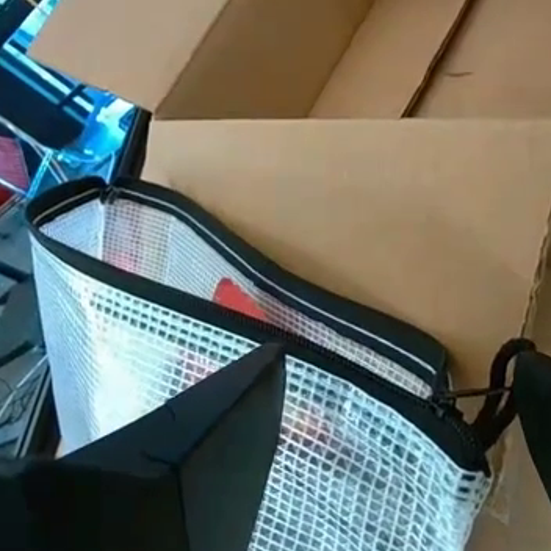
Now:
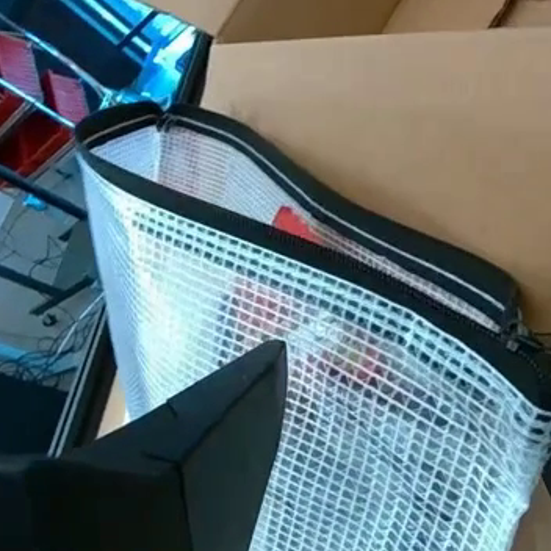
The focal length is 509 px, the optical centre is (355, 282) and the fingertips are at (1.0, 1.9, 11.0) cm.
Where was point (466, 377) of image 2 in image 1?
[400, 442]
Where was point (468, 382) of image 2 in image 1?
[402, 447]
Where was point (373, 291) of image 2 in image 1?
[314, 365]
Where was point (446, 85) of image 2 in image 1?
[367, 167]
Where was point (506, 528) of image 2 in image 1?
out of view
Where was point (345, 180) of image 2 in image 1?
[282, 251]
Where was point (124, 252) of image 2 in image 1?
[80, 330]
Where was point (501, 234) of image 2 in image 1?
[424, 302]
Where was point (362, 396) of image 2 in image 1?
[308, 463]
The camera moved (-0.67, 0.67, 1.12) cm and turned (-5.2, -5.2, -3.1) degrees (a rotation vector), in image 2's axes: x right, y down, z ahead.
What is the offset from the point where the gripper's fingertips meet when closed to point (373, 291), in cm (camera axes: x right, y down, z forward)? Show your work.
In image 1: (314, 365)
Lens distortion: small
Corrected for the turn = (314, 365) rotated by (5.2, 5.2, 3.1) degrees = (357, 317)
Disparity in y = 317 - 291 = 26 px
Pixels from centre = 317 - 282 = 35 px
Depth = (focal length * move down - pixels from centre * move ahead) / disparity = (509 * 0.67 - 35 * 1.12) / 26 = (341.03 - 39.2) / 26 = 301.83 / 26 = 11.6 cm
Right of the camera = (x - centre x) * depth / focal length = (373 - 355) * 11.6 / 509 = 0.4 cm
Down from the camera = (y - centre y) * depth / focal length = (291 - 282) * 11.6 / 509 = 0.2 cm
From the fingertips = (right, down, depth) - fingertips = (0.4, 0.2, 11.6) - (1.0, 1.9, 11.0) = (-0.6, -1.7, 0.6) cm
Between the fingers? maybe
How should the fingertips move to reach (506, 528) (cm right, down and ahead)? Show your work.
In image 1: out of view, so can't triangulate
Depth ≈ 9.6 cm
Right of the camera = (x - centre x) * depth / focal length = (506 - 355) * 9.6 / 509 = 2.8 cm
Down from the camera = (y - centre y) * depth / focal length = (528 - 282) * 9.6 / 509 = 4.6 cm
From the fingertips = (right, down, depth) - fingertips = (2.8, 4.6, 9.6) - (1.0, 1.9, 11.0) = (1.8, 2.7, -1.4) cm
Between the fingers? no
